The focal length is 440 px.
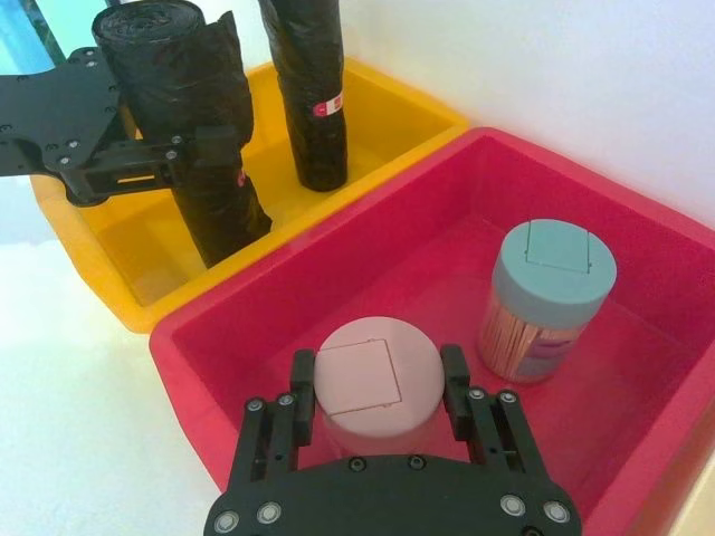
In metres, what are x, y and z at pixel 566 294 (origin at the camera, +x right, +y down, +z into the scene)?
(0.083, 0.010, 0.176)

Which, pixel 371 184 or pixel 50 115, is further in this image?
pixel 371 184

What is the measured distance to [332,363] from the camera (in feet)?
0.50

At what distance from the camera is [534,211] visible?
10.63 inches

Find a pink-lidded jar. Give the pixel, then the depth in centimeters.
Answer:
(373,374), 14.9 centimeters

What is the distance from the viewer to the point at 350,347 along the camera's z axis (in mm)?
155

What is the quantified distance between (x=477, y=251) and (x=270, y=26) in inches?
7.42

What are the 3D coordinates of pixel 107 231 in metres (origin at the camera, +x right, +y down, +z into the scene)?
(-0.187, -0.027, 0.324)

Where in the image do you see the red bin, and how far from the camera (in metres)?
[223,367], 0.227 metres

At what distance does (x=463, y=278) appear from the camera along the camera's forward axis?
0.920 ft

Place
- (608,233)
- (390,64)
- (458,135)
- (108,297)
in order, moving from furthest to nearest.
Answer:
(390,64), (458,135), (608,233), (108,297)

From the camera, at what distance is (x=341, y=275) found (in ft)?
0.83

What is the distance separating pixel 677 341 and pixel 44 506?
0.34 meters

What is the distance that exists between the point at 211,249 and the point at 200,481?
0.419 ft

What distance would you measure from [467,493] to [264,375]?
17.2cm

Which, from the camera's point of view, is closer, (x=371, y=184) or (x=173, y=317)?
(x=173, y=317)

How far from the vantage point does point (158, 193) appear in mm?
337

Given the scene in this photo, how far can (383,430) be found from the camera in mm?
140

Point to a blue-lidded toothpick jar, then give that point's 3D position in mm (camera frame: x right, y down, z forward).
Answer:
(547,296), at (76, 11, 176)

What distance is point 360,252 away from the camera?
0.25 m
